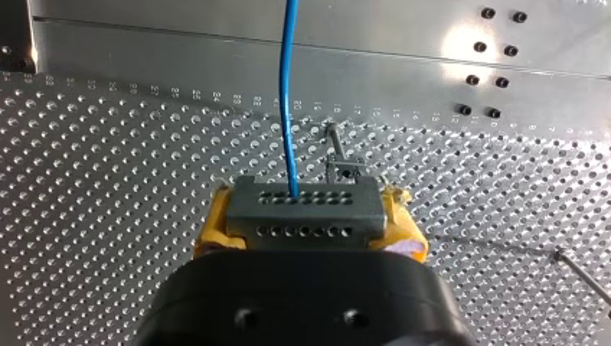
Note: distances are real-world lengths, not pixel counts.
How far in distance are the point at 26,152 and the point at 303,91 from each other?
308 millimetres

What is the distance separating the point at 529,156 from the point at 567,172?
4.8 cm

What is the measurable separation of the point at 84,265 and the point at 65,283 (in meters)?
0.04

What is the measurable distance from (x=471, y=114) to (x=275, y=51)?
0.700 feet

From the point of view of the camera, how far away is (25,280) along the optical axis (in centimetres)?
53.4

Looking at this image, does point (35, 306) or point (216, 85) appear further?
point (35, 306)

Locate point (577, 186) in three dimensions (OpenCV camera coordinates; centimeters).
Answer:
(29.9, 0.2, 48.4)

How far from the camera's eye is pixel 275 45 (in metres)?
0.43

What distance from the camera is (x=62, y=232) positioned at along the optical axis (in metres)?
0.51

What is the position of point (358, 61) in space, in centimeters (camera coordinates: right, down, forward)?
(5.1, -12.5, 43.7)

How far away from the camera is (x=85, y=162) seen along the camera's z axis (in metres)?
0.48

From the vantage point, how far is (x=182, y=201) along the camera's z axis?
49.3 centimetres

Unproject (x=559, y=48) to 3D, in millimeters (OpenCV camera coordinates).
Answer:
(249, -135, 430)

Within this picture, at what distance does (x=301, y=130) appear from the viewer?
46.3 centimetres

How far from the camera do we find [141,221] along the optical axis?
0.50 metres

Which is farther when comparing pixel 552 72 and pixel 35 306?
pixel 35 306

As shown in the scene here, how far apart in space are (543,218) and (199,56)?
1.373ft

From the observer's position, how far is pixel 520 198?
1.608 feet

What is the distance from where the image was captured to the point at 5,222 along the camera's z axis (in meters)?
0.51

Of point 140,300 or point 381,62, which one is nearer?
point 381,62

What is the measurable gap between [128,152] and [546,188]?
0.46 m
